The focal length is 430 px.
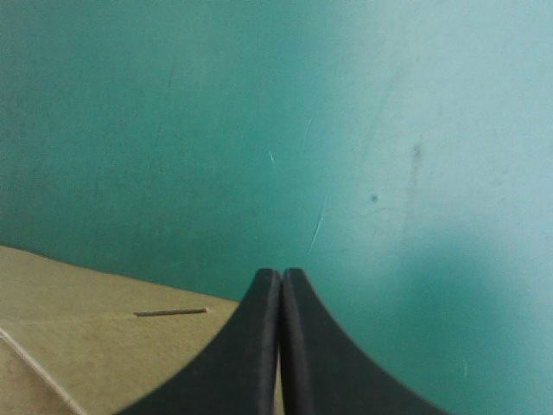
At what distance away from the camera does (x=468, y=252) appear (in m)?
0.24

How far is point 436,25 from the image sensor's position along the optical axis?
26.7 centimetres

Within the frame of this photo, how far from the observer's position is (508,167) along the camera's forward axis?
9.49 inches

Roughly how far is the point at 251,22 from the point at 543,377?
0.29 metres

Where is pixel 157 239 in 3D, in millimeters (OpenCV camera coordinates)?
(-91, 40, 329)

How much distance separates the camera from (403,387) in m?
0.07

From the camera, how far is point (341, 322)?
10.44 inches

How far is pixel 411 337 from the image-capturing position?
0.25 m

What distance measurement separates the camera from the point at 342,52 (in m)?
0.29

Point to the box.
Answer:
[86,354]

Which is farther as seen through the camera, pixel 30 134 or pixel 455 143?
pixel 30 134

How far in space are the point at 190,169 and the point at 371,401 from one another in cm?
27.9

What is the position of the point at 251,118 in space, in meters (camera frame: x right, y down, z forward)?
(-0.018, -0.051, 0.314)

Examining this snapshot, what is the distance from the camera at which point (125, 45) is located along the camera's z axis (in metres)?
0.37

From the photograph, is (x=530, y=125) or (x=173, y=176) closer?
(x=530, y=125)

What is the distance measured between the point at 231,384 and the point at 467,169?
0.726ft

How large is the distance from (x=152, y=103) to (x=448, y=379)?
0.940 ft

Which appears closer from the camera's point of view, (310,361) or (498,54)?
(310,361)
